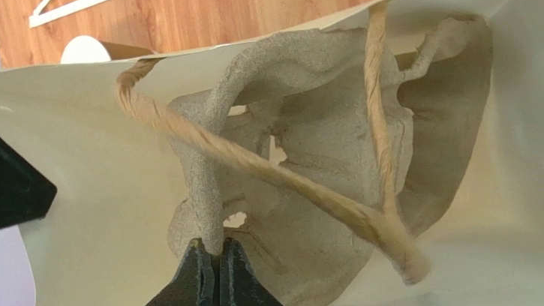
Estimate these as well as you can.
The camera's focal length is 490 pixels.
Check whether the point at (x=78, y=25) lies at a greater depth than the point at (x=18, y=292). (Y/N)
N.
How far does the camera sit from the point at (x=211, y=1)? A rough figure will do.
50 cm or so.
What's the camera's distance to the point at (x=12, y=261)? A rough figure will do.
That's 71 cm.
